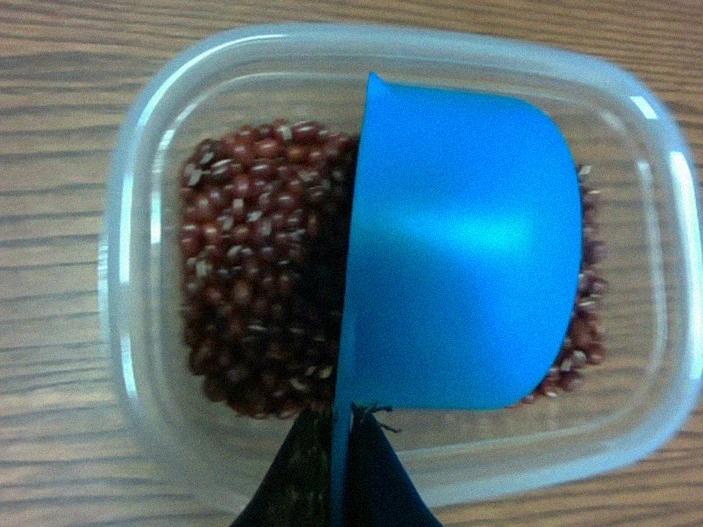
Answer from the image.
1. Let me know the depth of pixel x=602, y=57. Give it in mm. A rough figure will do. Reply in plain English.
Roughly 226 mm from the viewpoint.
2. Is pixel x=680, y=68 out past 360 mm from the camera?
nope
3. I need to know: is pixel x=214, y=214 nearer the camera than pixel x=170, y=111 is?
yep
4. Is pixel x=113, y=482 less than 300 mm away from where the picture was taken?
yep
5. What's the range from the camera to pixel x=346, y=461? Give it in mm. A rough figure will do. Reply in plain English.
76 mm.
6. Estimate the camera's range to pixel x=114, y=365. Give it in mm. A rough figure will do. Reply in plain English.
It's roughly 162 mm from the lens.
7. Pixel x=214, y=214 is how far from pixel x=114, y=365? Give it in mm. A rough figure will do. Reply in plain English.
It comes to 71 mm.
